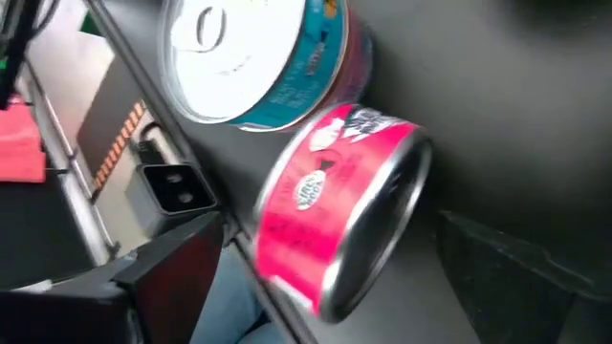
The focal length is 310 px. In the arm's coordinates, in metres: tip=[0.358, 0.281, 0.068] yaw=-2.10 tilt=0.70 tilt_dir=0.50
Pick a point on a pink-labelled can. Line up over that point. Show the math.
Pink-labelled can: pixel (334, 215)
Spot straight below the gripper: (334, 224)
Gap right in the picture ≈ 0.008 m
Gap up in the picture ≈ 0.006 m
Picture right, in the arm's axes = (cos(yaw), sin(yaw)) = (cos(-2.10), sin(-2.10)) = (-0.505, -0.863)
Picture up, in the arm's axes = (-sin(yaw), cos(yaw)) = (0.863, -0.505)
Move = gap right × picture right + gap up × picture up = 0.008 × (-0.505, -0.863) + 0.006 × (0.863, -0.505) = (0.001, -0.010) m
Target = tip + move = (0.358, 0.281) + (0.001, -0.010) = (0.359, 0.271) m
Distance to move = √(0.001² + (-0.010)²) = 0.010 m
Lined up before moving (within 0.02 m)? 0.010 < 0.02, so yes
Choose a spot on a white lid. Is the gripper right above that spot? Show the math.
White lid: pixel (254, 57)
Spot straight below the gripper: (334, 224)
Gap right in the picture ≈ -0.031 m
Gap up in the picture ≈ 0.062 m
Picture right, in the arm's axes = (cos(yaw), sin(yaw)) = (cos(-2.10), sin(-2.10)) = (-0.505, -0.863)
Picture up, in the arm's axes = (-sin(yaw), cos(yaw)) = (0.863, -0.505)
Move = gap right × picture right + gap up × picture up = -0.031 × (-0.505, -0.863) + 0.062 × (0.863, -0.505) = (0.069, -0.005) m
Target = tip + move = (0.358, 0.281) + (0.069, -0.005) = (0.427, 0.276) m
Distance to move = √(0.069² + (-0.005)²) = 0.069 m
Lined up (within 0.02 m)? 0.069 ≥ 0.02, so no
